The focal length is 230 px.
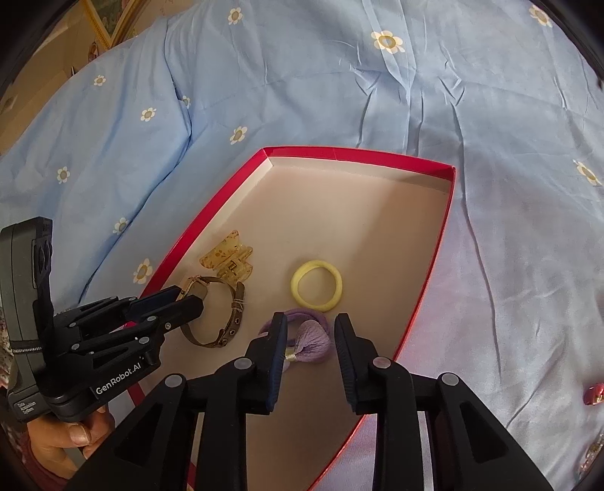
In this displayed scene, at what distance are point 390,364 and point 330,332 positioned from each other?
6.5 centimetres

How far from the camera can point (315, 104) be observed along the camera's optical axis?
31.1cm

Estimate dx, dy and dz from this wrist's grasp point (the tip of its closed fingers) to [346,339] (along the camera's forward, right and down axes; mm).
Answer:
(-35, 16, -2)

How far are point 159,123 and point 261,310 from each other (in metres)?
0.624

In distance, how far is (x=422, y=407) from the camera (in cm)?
6.3

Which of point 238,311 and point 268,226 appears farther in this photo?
point 268,226

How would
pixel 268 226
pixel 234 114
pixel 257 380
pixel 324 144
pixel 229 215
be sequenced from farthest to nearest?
1. pixel 234 114
2. pixel 324 144
3. pixel 229 215
4. pixel 268 226
5. pixel 257 380

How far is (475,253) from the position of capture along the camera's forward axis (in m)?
0.142

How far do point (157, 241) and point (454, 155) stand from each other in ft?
1.406

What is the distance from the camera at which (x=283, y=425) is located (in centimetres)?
11.4

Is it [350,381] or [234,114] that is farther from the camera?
[234,114]

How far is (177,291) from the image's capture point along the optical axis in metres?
0.177

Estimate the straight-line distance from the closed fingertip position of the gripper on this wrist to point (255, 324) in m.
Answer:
0.051

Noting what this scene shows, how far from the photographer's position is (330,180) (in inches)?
8.33

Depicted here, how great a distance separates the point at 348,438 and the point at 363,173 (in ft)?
0.658

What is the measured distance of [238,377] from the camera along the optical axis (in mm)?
70

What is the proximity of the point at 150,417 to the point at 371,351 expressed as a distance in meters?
0.086

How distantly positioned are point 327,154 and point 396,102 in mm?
169

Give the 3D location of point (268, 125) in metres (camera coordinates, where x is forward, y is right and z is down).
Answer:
(0.366, -0.069, -0.240)

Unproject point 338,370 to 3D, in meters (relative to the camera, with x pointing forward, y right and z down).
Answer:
(0.125, 0.018, 0.065)

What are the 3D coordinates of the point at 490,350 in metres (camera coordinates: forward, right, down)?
(0.101, 0.112, 0.055)

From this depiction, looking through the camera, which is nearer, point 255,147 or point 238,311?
point 238,311

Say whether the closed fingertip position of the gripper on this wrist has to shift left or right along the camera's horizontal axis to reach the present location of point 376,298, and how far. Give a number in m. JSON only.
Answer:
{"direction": "right", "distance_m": 0.043}

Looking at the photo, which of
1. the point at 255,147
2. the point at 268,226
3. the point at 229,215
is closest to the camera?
the point at 268,226

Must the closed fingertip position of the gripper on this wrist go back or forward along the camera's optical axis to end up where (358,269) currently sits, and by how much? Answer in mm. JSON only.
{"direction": "forward", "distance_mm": 27}

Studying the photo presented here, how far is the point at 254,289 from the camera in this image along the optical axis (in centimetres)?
17.8

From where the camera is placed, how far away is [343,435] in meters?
0.100
